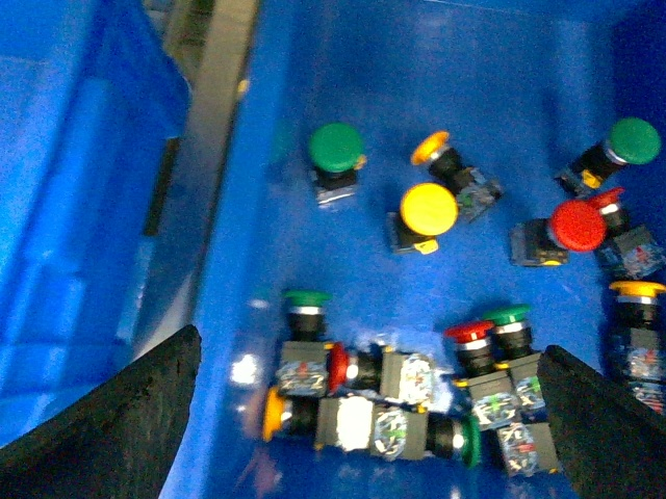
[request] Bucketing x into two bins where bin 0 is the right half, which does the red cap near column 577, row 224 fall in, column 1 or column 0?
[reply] column 0
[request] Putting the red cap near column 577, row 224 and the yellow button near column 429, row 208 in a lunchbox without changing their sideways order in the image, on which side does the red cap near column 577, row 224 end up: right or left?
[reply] right
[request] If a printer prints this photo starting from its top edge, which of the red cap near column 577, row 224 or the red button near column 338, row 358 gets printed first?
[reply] the red cap
